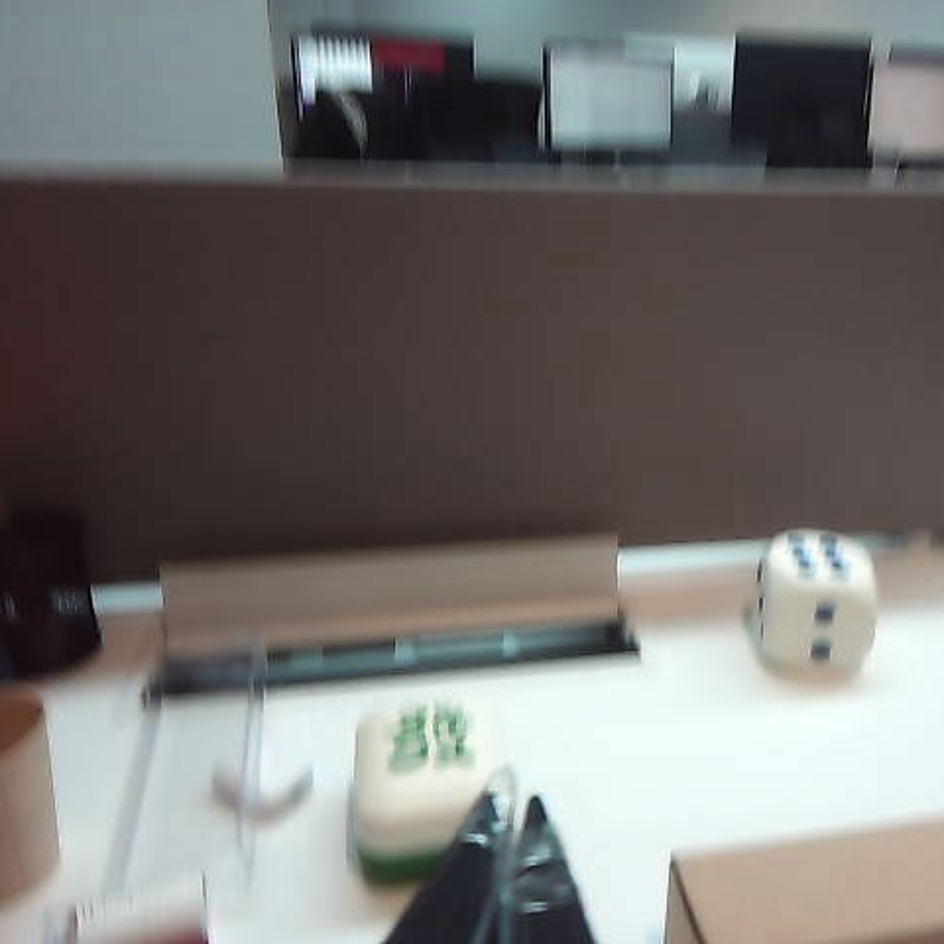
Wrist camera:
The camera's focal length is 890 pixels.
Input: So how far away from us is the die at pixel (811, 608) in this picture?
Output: Maybe 67.3 cm.
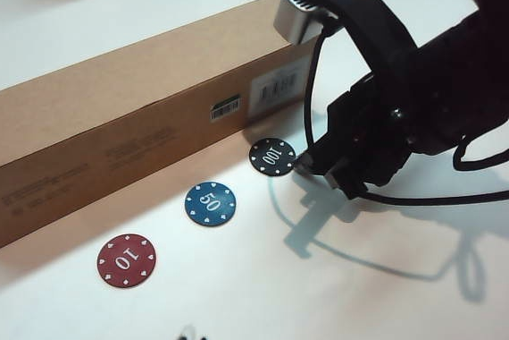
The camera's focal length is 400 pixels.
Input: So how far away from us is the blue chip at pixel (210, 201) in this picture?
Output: Maybe 30.3 cm.
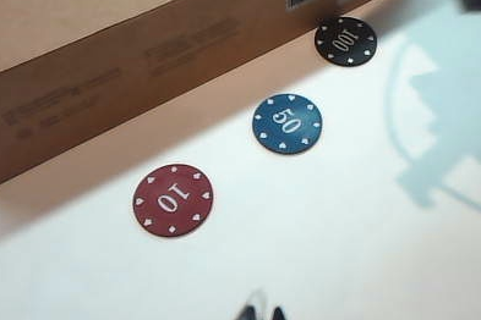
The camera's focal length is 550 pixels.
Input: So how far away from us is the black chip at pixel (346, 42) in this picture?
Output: Maybe 33.9 cm.
